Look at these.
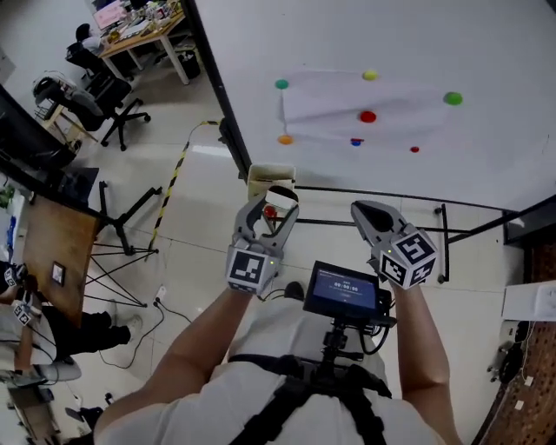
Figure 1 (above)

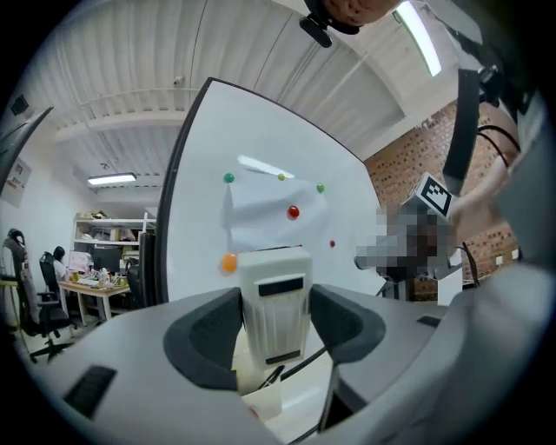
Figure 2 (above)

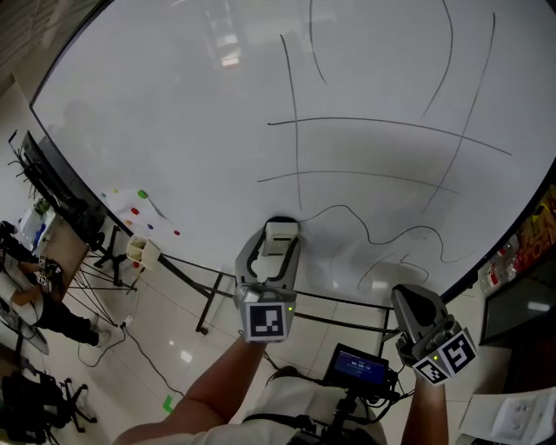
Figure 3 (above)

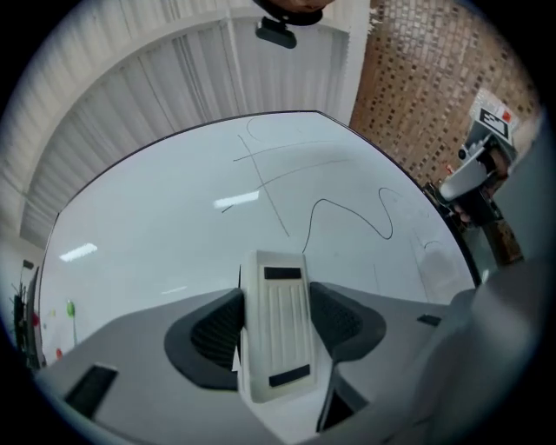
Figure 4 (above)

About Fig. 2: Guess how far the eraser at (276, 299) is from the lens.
About 9.1 centimeters
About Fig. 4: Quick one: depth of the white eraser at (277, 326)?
About 7.3 centimeters
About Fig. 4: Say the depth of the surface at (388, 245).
About 15.6 centimeters
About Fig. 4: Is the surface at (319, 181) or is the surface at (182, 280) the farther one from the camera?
The surface at (319, 181)
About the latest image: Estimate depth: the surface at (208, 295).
About 7.2 centimeters
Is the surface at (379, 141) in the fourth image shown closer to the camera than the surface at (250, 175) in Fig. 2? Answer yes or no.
No
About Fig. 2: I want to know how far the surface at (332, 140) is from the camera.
About 69.8 centimeters
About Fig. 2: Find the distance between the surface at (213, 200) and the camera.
About 22.8 centimeters
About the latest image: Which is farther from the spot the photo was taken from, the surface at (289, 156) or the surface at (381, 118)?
The surface at (381, 118)
